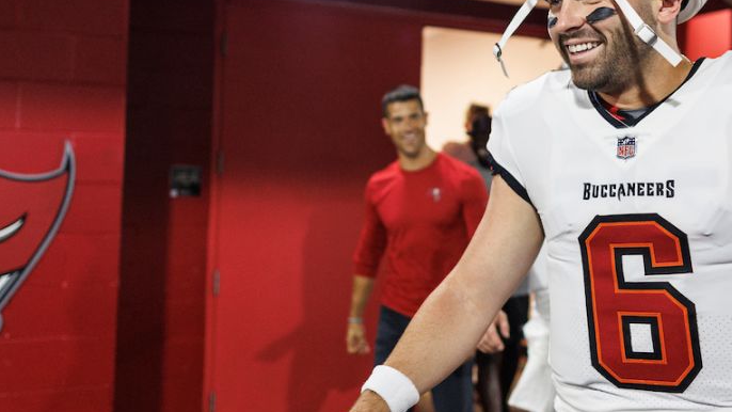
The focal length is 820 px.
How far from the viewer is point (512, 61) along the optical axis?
556 cm

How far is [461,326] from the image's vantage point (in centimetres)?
140

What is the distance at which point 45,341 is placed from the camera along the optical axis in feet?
10.2

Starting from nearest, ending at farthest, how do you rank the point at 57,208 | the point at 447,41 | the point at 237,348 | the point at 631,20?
the point at 631,20, the point at 57,208, the point at 237,348, the point at 447,41

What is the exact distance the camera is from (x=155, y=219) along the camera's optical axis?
4.00 m

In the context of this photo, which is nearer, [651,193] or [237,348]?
[651,193]

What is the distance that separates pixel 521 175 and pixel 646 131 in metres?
0.23

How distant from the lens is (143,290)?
398cm

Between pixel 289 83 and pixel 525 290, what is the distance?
1598mm

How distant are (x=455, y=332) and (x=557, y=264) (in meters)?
0.21

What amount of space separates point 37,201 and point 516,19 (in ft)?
7.50

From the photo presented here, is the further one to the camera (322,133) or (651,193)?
(322,133)

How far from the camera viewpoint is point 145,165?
3.96 metres

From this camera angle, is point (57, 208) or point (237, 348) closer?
point (57, 208)

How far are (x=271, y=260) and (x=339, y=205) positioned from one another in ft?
1.55

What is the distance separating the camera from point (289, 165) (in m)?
4.27

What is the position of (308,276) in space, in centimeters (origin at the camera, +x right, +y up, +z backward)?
(-30, -37, -431)

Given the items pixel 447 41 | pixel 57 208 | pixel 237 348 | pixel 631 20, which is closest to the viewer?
pixel 631 20

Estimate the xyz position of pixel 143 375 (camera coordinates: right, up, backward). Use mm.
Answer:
(-1071, -812, -3983)

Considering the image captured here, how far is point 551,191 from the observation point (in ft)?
4.47

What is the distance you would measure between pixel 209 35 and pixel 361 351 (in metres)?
1.73

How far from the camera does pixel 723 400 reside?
123cm

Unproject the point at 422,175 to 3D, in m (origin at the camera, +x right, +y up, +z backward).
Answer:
(0.23, 0.12, -3.33)
